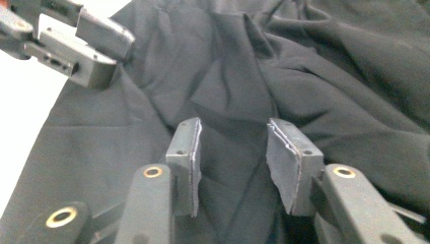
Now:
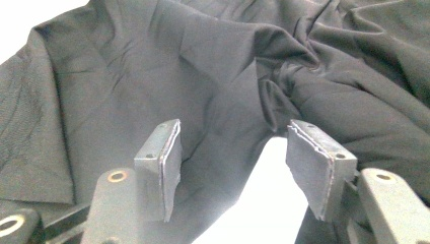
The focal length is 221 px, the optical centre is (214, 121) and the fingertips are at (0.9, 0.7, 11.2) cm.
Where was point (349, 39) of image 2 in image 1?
[299, 28]
